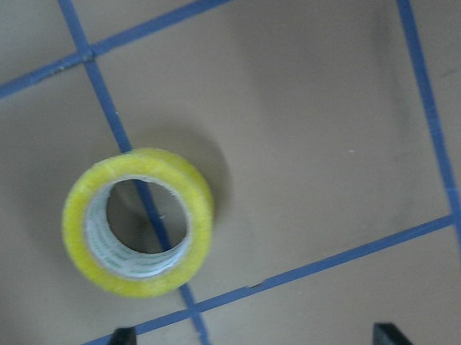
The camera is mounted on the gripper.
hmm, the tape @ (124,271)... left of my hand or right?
For the tape @ (124,271), it's left.

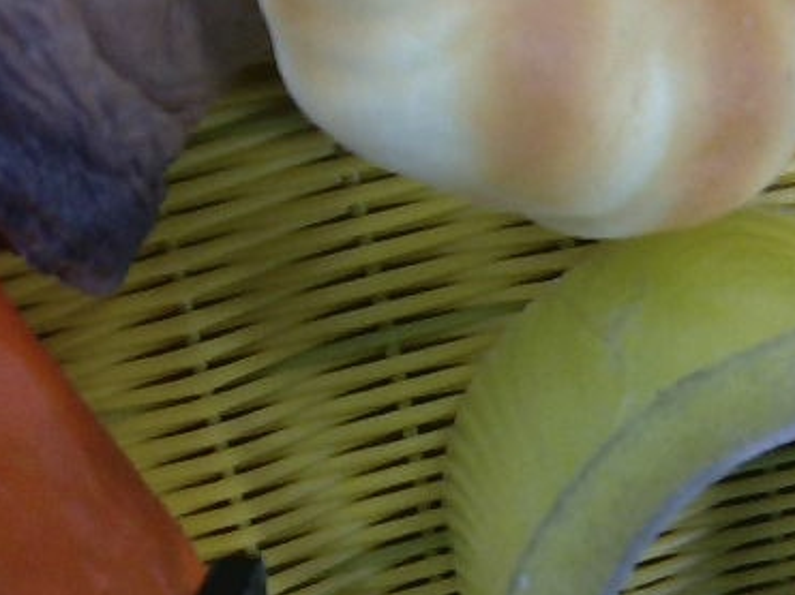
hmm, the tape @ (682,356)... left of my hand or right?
For the tape @ (682,356), it's right.

